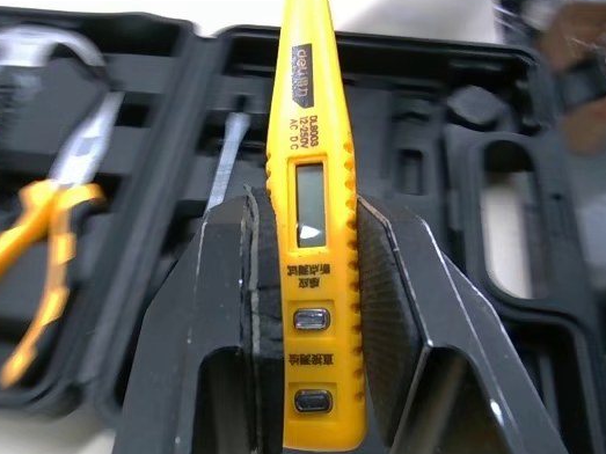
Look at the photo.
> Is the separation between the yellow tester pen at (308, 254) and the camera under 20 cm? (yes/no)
Yes.
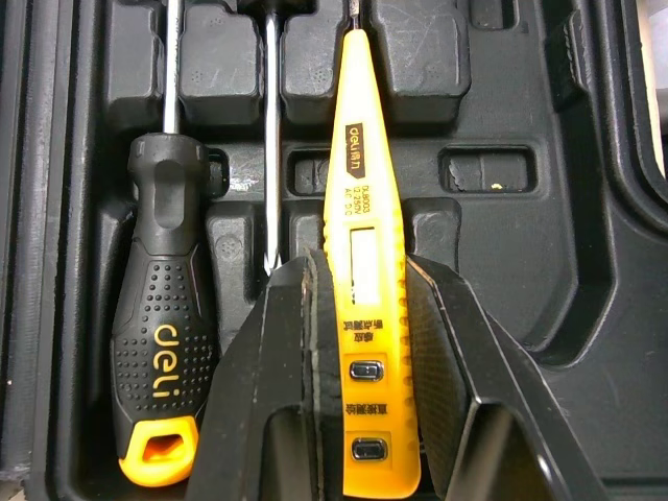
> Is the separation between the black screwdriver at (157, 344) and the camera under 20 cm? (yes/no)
Yes.
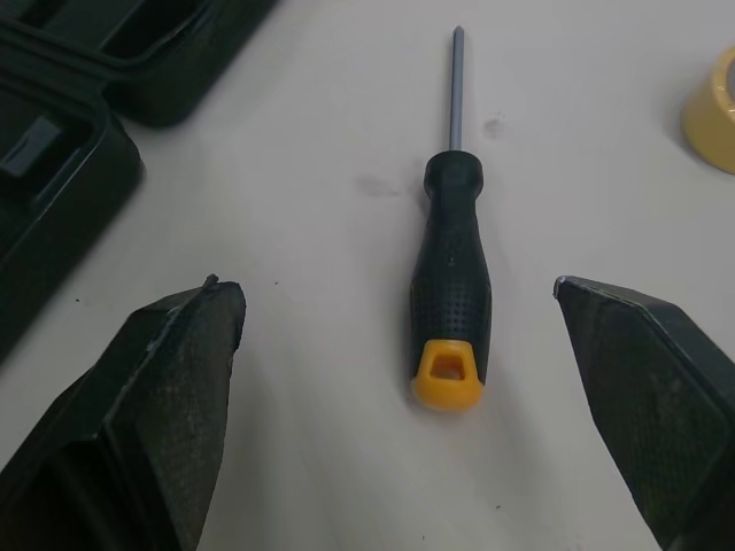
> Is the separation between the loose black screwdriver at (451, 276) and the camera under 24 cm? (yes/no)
Yes.
